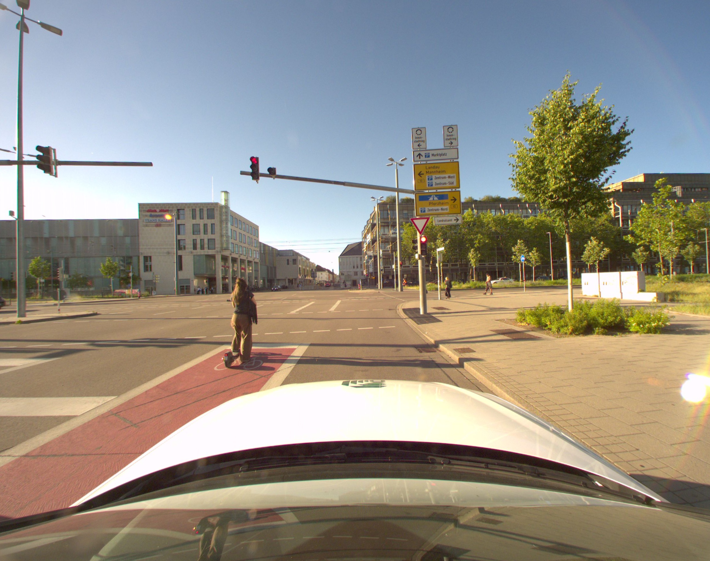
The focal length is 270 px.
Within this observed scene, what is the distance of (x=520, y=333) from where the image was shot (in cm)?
650

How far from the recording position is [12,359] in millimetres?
5422

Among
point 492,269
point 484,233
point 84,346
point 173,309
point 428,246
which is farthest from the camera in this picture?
point 492,269

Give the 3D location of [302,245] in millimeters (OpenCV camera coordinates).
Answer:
(-7996, -4633, 36960)

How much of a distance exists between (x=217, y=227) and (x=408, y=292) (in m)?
52.8

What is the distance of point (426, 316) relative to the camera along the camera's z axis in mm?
10291

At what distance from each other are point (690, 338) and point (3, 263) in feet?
327

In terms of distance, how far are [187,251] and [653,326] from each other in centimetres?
7230

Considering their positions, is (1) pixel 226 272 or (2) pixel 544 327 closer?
(2) pixel 544 327

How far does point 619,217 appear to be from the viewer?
69.5m

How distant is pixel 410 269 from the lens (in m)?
66.2

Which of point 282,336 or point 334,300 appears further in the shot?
point 334,300

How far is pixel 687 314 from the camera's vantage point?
7.67 m

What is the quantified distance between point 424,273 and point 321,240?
43171mm

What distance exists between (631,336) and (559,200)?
3698 mm

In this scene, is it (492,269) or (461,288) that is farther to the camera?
(492,269)

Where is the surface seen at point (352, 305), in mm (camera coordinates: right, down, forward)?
(-414, 1559, 15944)

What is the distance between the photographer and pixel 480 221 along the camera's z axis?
57088 mm

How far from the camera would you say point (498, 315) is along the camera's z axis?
31.4 ft

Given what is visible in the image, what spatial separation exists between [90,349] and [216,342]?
8.68 feet

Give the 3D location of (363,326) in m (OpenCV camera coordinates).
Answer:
(0.11, 1.53, 8.73)

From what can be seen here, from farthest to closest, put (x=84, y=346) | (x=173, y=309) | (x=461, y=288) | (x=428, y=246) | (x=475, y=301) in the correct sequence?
(x=428, y=246), (x=461, y=288), (x=173, y=309), (x=475, y=301), (x=84, y=346)

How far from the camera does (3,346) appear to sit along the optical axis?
6517 mm
